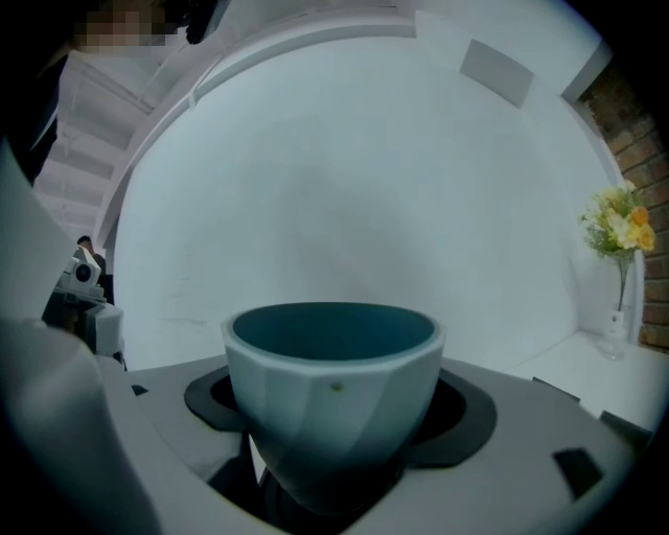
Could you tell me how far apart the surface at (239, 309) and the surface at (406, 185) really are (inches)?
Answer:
About 14.9 inches
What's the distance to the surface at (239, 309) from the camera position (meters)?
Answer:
About 0.276 meters
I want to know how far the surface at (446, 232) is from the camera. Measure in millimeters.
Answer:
About 219 millimeters
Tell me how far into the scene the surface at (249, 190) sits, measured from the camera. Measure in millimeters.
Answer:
About 288 millimeters
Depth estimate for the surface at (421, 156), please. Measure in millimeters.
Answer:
About 230 millimeters
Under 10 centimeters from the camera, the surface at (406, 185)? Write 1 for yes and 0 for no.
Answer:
0
